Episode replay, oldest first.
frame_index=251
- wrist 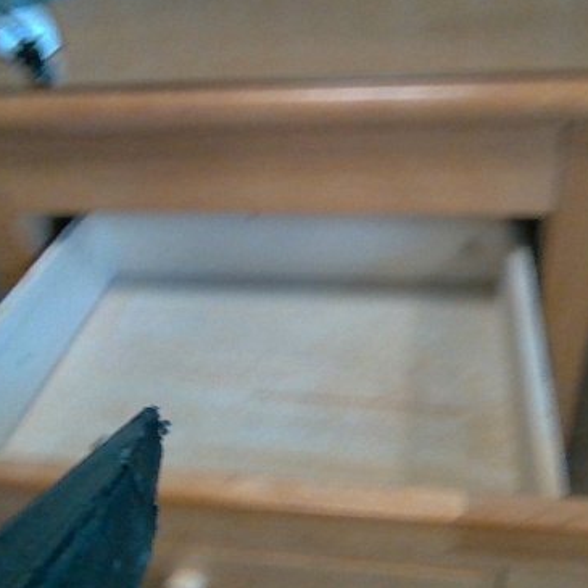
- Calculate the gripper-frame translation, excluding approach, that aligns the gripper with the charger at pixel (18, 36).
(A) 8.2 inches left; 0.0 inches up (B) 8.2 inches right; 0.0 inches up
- A
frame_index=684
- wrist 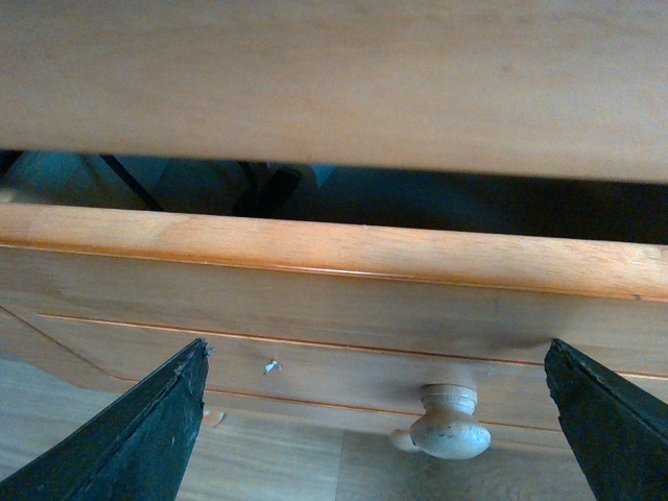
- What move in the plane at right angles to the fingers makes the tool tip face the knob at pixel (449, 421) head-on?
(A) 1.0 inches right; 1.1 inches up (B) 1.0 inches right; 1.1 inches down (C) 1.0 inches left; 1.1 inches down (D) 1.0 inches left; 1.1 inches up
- B
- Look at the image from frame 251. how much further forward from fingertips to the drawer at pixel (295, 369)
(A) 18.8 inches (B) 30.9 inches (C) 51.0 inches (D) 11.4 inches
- D
